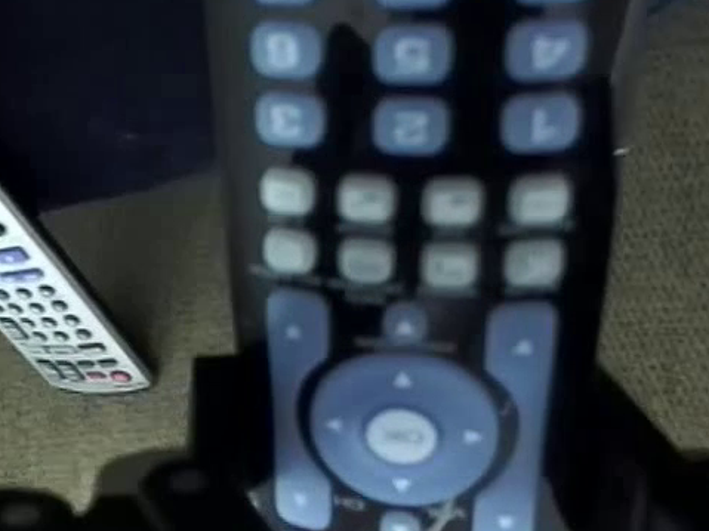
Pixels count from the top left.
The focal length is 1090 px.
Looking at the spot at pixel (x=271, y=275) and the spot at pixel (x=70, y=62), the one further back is the spot at pixel (x=70, y=62).
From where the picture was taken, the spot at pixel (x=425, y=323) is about 138mm away.
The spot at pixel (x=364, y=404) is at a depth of 144mm.
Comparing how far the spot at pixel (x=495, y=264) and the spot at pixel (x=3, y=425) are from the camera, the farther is the spot at pixel (x=3, y=425).
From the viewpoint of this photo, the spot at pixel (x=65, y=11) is 312mm away.
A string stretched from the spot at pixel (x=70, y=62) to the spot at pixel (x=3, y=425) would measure 192mm.
